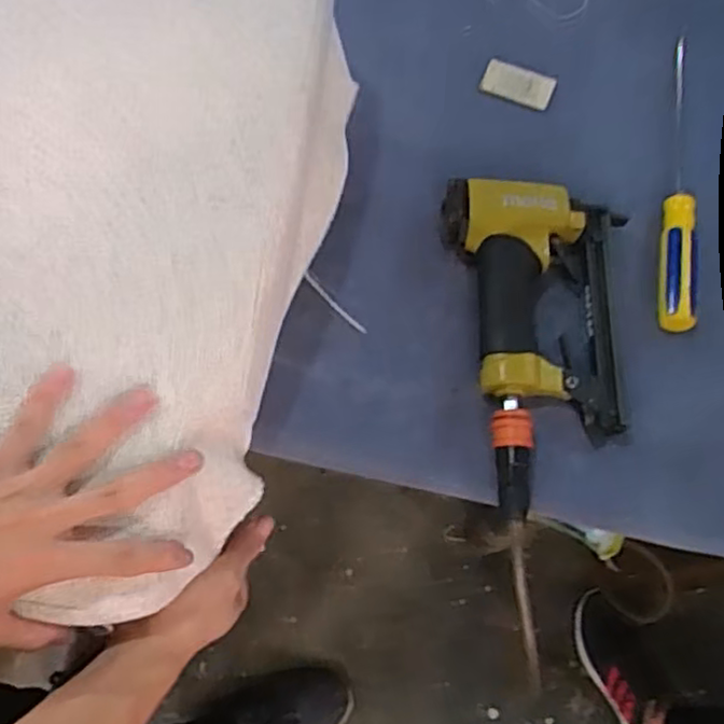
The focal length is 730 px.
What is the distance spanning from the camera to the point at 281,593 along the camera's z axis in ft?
3.994

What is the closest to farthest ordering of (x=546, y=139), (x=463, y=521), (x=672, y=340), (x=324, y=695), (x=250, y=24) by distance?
(x=250, y=24) < (x=672, y=340) < (x=546, y=139) < (x=324, y=695) < (x=463, y=521)

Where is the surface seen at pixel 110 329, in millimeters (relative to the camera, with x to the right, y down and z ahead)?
(-161, -21, 466)

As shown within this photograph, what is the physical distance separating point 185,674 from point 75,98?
0.977m

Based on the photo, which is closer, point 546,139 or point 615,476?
point 615,476

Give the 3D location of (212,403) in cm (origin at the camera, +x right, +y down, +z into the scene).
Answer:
(-9.8, 2.7, 47.8)

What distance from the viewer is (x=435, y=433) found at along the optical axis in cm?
53.4

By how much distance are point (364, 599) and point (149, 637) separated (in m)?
0.781

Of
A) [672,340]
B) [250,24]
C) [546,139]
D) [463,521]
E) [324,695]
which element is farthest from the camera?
[463,521]

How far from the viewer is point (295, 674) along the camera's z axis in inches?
45.64

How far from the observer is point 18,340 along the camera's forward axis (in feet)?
1.531

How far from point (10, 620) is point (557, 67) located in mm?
606

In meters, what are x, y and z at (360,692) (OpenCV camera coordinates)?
(-0.003, 0.540, 1.190)

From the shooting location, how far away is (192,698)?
116.4cm

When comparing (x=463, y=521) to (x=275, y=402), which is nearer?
(x=275, y=402)

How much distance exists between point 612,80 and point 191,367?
0.446m

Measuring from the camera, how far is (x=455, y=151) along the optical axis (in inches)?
25.10

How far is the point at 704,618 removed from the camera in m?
1.254

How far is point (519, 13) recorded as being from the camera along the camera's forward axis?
2.200 ft

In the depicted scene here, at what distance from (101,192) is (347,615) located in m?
0.927

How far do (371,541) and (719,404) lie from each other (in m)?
0.794

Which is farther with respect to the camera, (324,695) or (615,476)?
(324,695)

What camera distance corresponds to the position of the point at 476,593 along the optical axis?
1232 millimetres
